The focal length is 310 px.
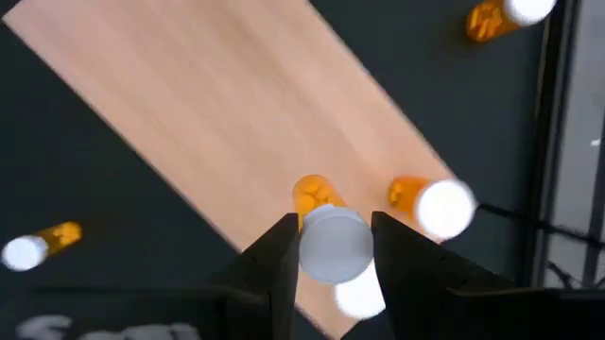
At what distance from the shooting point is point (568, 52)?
332 millimetres

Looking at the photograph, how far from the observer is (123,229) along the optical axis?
0.31 m

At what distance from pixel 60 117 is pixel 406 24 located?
0.36 meters

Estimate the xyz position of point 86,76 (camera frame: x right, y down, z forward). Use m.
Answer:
(-0.181, -0.079, 0.251)

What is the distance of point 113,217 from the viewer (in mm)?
308

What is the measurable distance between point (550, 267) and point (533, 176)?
108 millimetres

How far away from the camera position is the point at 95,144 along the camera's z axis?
0.30m

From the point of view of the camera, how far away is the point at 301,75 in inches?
10.72

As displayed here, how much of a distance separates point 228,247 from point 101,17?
237mm

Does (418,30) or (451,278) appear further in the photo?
(418,30)

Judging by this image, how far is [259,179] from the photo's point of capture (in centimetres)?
27.6

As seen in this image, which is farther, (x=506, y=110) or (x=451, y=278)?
(x=506, y=110)

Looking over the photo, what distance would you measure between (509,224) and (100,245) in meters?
0.46

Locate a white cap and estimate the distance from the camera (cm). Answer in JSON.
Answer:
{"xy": [330, 243], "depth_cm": 9.8}

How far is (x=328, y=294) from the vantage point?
293 mm

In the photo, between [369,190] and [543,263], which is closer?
[369,190]

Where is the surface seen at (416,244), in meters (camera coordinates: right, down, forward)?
(0.028, 0.018, 0.078)

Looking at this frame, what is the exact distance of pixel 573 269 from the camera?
356 millimetres
